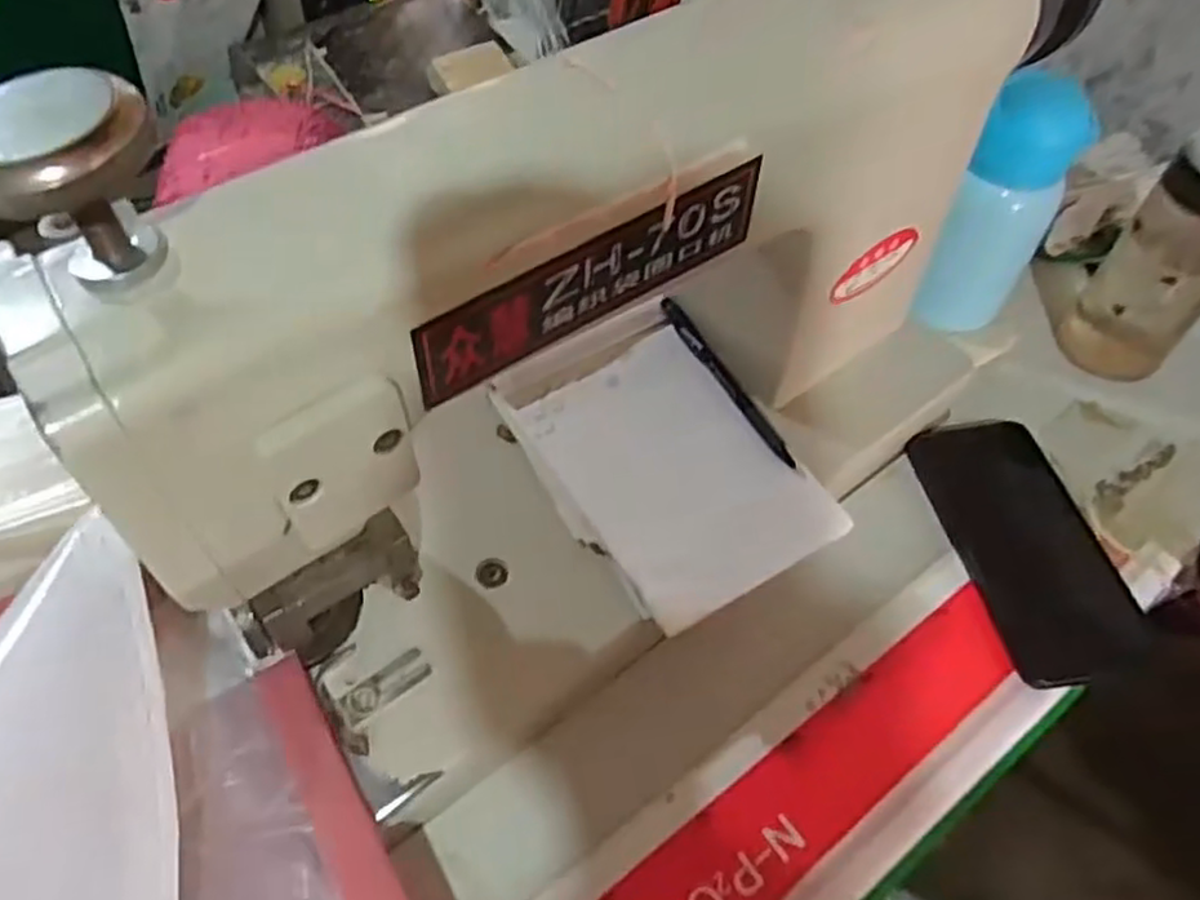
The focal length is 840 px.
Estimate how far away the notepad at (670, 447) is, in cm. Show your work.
Edge pixels: (590, 333), (785, 571)
True size ≈ 18.2 cm
Size in the image = sqrt((785 - 590)^2 + (571 - 333)^2) = 308 px
Distance = focal length * true size / size in the image = 840 * 18.2 / 308 = 49.6 cm
